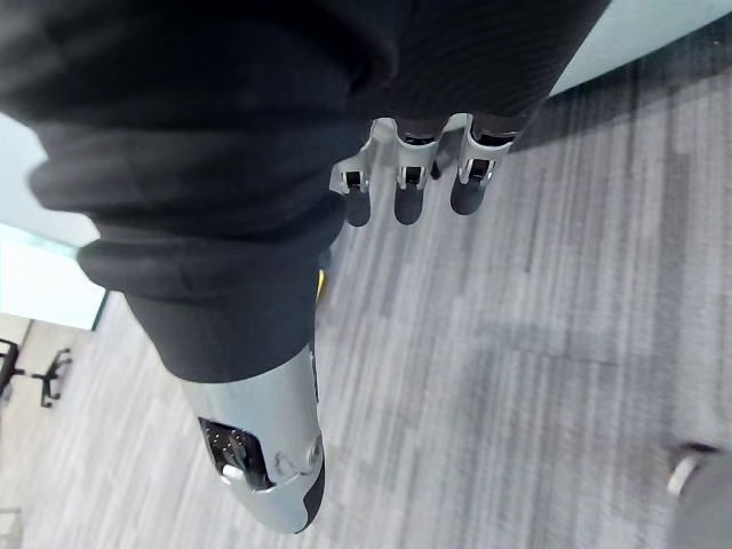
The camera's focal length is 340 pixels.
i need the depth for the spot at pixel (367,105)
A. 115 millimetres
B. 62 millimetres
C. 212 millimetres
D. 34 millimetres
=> B
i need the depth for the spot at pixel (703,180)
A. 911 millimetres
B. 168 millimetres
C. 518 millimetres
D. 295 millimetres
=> C
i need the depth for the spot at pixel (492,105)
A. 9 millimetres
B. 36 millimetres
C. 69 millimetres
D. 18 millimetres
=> C
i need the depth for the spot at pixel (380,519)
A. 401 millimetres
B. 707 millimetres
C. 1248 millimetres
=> B
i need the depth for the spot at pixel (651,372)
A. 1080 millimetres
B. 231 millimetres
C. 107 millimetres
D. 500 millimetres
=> D
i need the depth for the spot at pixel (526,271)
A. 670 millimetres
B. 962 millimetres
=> A
